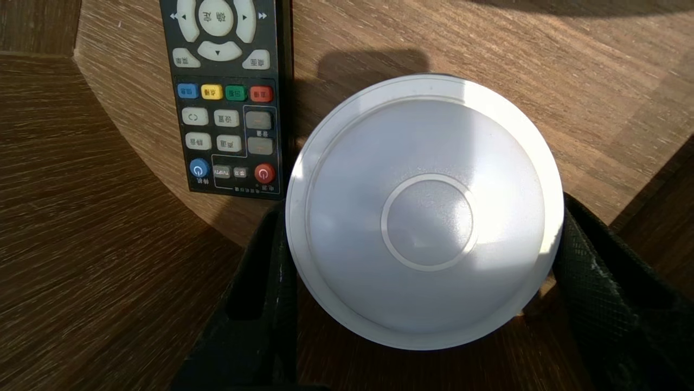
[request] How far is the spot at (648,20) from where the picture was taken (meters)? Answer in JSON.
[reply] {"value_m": 0.120}
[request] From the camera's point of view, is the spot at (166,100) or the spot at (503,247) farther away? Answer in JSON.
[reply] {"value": "spot at (166,100)"}
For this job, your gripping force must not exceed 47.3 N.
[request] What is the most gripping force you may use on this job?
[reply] You may use at most 47.3 N of gripping force.
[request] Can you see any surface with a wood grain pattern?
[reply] Yes, brown wood grain
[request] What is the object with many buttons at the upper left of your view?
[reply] A black remote control
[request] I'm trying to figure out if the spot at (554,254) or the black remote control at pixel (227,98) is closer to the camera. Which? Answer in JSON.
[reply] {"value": "spot at (554,254)"}
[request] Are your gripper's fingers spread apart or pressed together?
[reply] Spread apart
